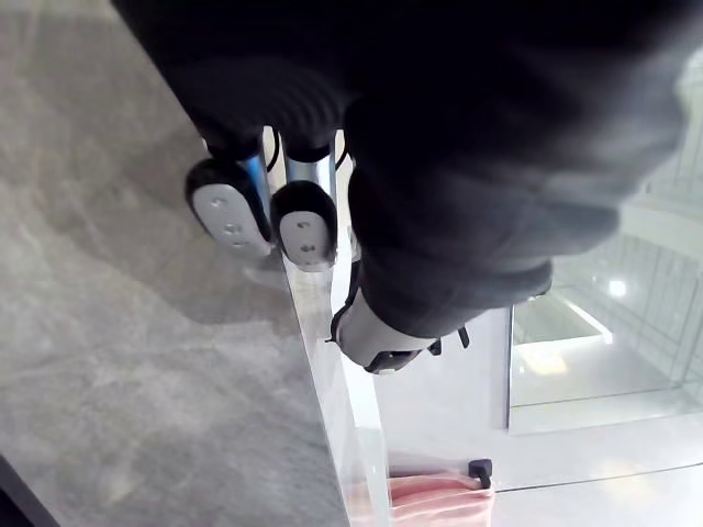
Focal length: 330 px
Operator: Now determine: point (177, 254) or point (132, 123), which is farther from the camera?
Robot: point (177, 254)
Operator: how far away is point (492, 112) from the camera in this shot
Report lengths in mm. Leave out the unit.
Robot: 51
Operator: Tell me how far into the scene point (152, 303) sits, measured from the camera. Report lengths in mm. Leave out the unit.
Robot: 141
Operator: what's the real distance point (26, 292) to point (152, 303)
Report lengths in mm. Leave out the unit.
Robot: 49
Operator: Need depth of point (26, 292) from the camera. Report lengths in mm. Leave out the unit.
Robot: 138
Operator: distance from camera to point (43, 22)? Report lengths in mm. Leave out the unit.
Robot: 92
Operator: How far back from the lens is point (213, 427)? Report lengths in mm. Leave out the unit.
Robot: 176
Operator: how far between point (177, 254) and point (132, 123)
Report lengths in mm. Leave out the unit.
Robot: 46
